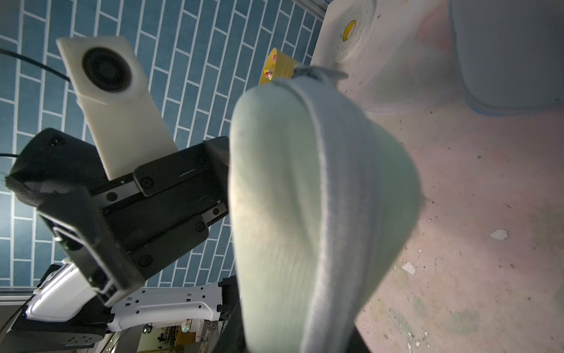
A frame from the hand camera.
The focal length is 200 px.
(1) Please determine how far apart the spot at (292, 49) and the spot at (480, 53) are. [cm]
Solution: Around 56.4 cm.
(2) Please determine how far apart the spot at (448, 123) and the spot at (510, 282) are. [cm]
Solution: Around 16.3 cm.
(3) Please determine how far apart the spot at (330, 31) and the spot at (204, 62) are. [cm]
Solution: Around 36.7 cm.
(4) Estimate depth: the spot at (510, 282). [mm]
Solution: Around 172 mm.
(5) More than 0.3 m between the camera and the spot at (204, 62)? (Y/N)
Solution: Y.
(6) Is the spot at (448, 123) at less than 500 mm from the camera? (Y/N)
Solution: Y.
